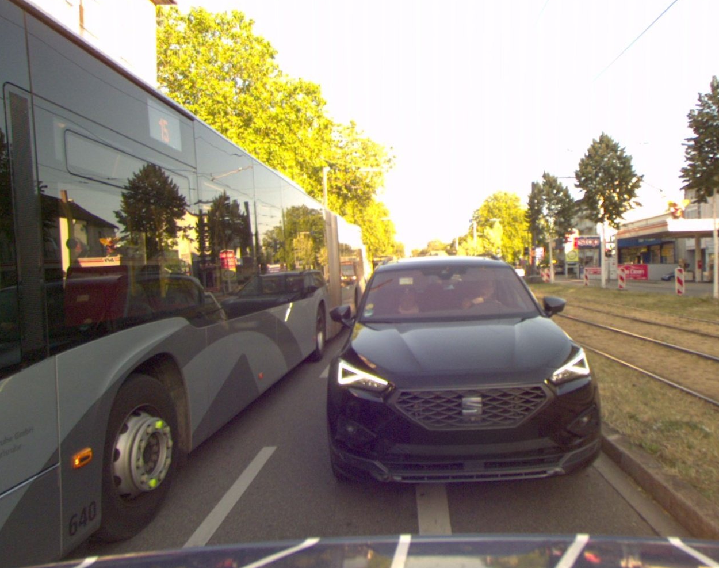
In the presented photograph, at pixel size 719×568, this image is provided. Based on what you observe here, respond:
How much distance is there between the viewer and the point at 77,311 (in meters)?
3.17

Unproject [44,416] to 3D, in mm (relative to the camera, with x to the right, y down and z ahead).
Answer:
(-1376, 586, 2483)

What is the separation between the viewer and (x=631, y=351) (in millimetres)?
9145

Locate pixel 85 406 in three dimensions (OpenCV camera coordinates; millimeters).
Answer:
(-1329, 598, 2742)

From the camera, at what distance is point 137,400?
3.70 meters

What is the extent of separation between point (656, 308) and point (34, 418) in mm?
18965

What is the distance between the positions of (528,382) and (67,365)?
8.17 ft

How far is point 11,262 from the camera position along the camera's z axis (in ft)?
7.60

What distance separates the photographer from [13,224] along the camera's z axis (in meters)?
2.36

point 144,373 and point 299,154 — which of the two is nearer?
point 144,373

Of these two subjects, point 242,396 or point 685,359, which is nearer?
point 242,396

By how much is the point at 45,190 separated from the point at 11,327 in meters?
0.64

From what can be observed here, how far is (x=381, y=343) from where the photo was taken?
416 centimetres

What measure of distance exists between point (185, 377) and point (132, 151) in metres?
1.55

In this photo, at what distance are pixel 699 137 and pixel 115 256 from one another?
57.5 feet

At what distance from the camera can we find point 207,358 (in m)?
4.23

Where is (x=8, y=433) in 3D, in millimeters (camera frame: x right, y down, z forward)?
(-1404, 606, 2288)

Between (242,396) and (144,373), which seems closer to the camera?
(144,373)

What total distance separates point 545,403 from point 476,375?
44 cm

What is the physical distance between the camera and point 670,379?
23.0 ft

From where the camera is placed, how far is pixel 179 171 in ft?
14.2

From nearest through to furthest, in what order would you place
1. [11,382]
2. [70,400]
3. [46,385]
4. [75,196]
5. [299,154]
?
[11,382] < [46,385] < [70,400] < [75,196] < [299,154]

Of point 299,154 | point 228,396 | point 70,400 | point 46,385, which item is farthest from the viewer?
point 299,154
